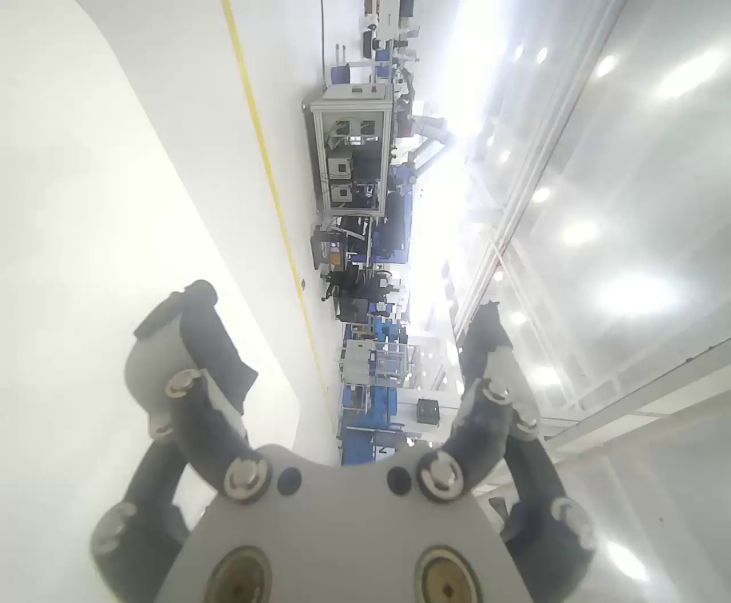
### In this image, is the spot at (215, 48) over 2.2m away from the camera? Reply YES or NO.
NO

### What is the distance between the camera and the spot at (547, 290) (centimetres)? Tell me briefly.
In this image, the depth of the spot at (547, 290) is roughly 474.2cm.

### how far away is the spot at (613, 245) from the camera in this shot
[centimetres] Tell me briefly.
The camera is separated from the spot at (613, 245) by 360.0cm.

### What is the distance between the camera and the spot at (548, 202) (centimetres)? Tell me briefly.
The range from the camera to the spot at (548, 202) is 458.3cm.

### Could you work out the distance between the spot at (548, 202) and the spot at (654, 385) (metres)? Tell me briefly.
The Euclidean distance from the spot at (548, 202) to the spot at (654, 385) measures 3.160m.

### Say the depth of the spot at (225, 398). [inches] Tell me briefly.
The camera is separated from the spot at (225, 398) by 3.5in.

